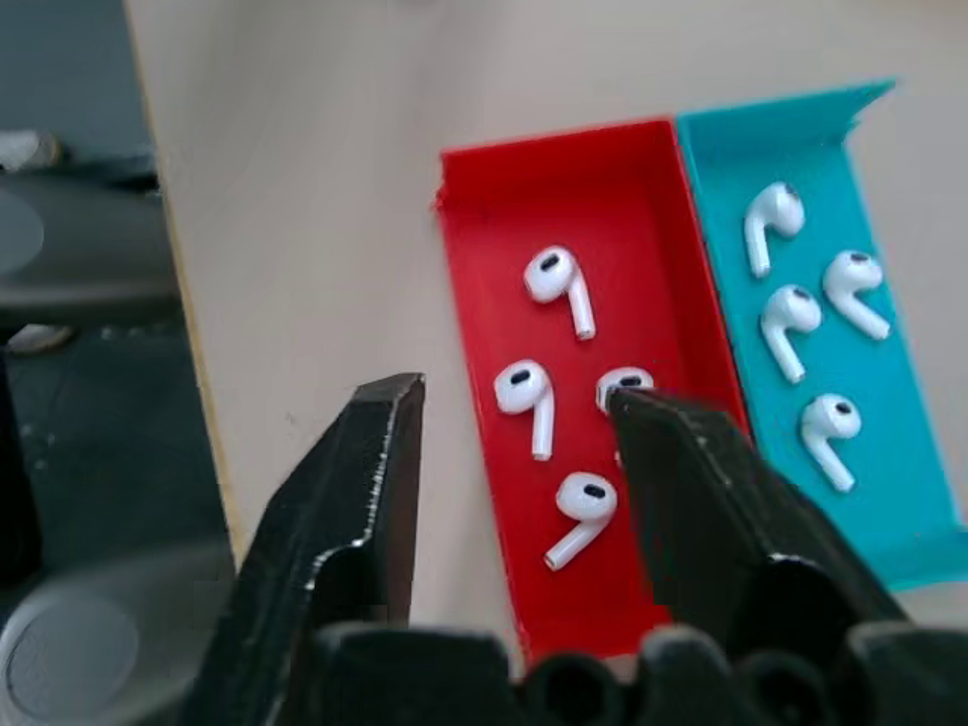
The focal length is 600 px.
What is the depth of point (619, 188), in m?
0.20
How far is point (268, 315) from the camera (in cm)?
20.6
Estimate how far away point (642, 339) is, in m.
0.20
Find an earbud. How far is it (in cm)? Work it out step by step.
Position in the image: (586, 498)
Opposite edges: (576, 555), (592, 474)
Apparent span = √((592 − 576)² + (555 − 474)²) = 83 px
Real span ≈ 2.6 cm
Distance from the camera = focal length × real span / apparent span = 600 × 2.6 / 83 = 18.8 cm
